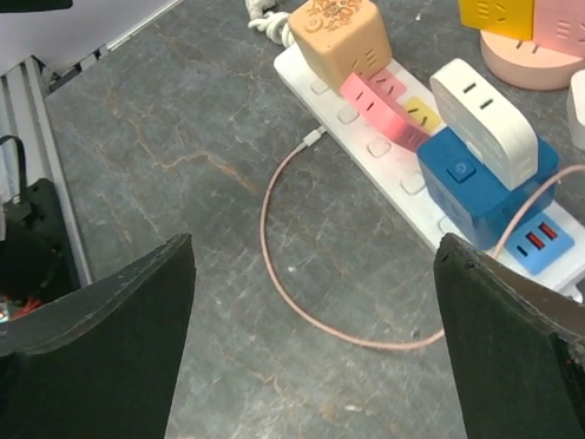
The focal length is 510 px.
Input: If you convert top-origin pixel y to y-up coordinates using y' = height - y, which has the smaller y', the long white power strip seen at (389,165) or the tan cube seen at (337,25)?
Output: the long white power strip
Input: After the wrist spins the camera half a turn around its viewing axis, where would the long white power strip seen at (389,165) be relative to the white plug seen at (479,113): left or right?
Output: right
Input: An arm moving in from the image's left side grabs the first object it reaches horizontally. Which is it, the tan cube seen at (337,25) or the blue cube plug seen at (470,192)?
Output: the tan cube
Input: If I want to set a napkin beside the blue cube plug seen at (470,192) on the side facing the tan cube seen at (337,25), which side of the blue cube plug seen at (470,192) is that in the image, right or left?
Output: left
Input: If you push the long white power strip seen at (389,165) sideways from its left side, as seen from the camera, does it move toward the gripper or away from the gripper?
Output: away from the gripper
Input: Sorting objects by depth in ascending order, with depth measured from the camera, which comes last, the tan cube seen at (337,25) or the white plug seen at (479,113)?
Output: the tan cube
